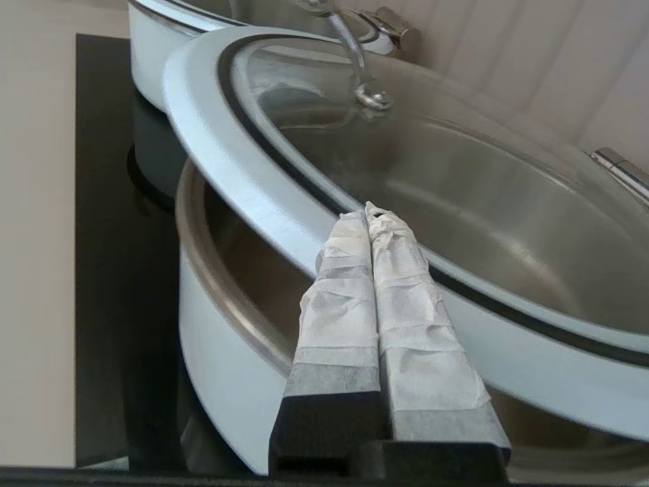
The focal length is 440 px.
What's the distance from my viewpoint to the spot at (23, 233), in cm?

Approximately 33.3 centimeters

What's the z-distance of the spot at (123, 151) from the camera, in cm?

Approximately 44.4 centimeters

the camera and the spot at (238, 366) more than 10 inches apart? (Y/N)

N

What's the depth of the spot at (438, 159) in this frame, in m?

Approximately 0.376 meters

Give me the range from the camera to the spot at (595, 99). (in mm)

Approximately 411 millimeters

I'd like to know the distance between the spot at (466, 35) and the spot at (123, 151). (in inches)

Approximately 17.2 inches

